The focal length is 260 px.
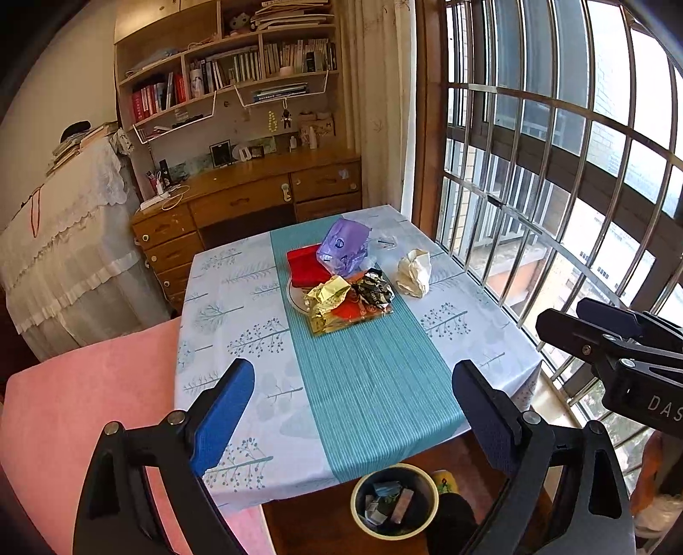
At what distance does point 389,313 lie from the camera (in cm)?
54.6

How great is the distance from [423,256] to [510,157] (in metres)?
0.510

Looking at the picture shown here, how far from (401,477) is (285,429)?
597mm

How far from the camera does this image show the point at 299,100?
48.27 inches

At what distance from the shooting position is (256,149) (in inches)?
53.01

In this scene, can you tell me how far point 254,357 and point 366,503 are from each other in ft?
2.055

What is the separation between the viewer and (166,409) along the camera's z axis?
0.508 m

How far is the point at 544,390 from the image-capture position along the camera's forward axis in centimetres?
66.7

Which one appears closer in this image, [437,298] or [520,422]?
[520,422]

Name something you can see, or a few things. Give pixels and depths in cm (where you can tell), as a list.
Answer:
- barred window (555, 171)
- purple bag (343, 249): 62.8 cm
- wooden desk (256, 192): 112.7 cm
- red box (302, 266): 62.3 cm
- white crumpled paper (414, 273): 54.8 cm
- table (239, 307): 57.7 cm

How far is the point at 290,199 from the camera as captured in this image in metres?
1.203

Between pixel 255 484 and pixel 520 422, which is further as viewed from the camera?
pixel 255 484

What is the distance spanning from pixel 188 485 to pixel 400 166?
992 millimetres

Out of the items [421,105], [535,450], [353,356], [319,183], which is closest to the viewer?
[535,450]

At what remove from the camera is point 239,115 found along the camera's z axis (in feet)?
3.946

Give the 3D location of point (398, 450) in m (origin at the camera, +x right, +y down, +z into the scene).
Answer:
(0.073, 0.249, 0.353)

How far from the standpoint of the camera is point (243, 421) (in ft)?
1.257

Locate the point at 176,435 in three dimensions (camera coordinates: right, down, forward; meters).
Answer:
(-0.059, 0.048, 0.064)
